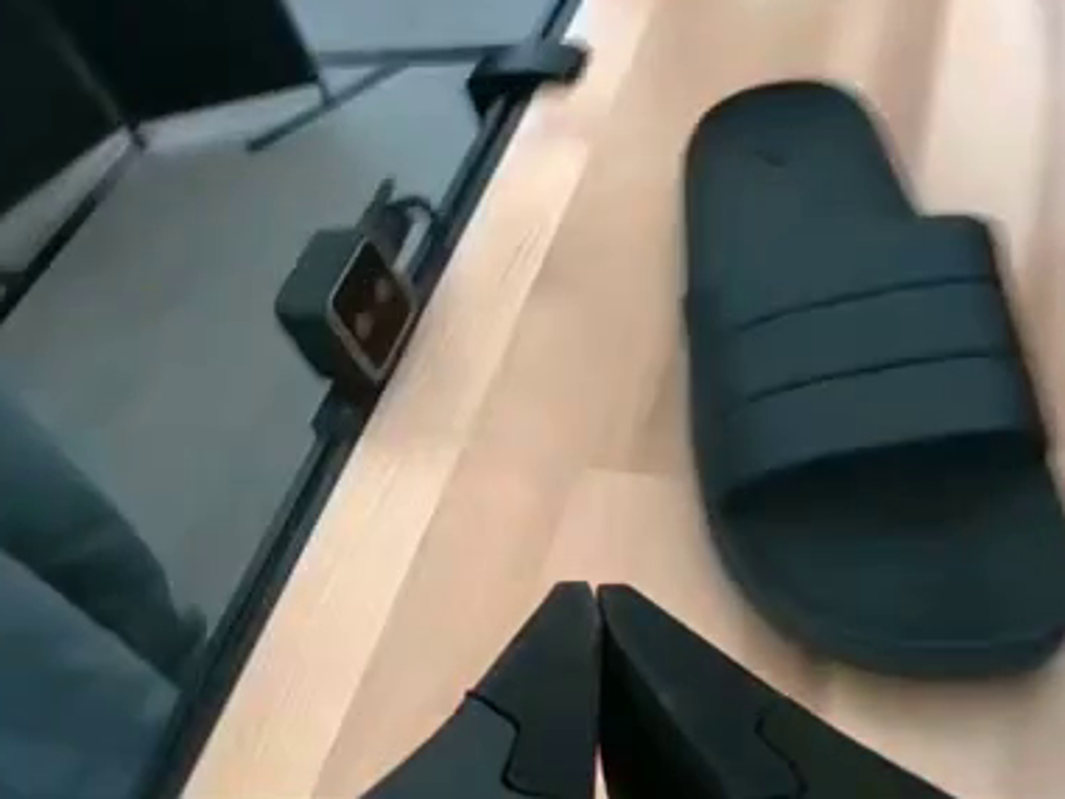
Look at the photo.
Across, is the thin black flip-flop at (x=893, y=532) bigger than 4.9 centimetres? yes
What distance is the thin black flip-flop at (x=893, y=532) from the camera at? Close to 24.6 centimetres.
